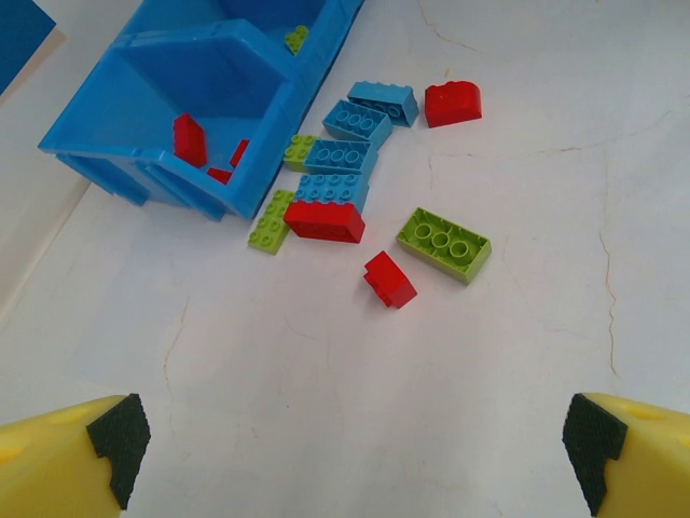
- In the camera view, is neither 'the gripper is left of the lime green block at column 456, row 250' nor 'the lime green block at column 456, row 250 is right of the gripper' false?
- Yes.
- From the camera, which is not to the left of the other, the lime green block at column 456, row 250 or the green brick at column 300, row 145?
- The lime green block.
- Cutting away the image from the top down, is the green brick at column 300, row 145 gone before the lime green block at column 456, row 250?
- Yes.
- Compared with the lime green block at column 456, row 250, does the green brick at column 300, row 145 have more room between it and the photo's top edge?
- No.
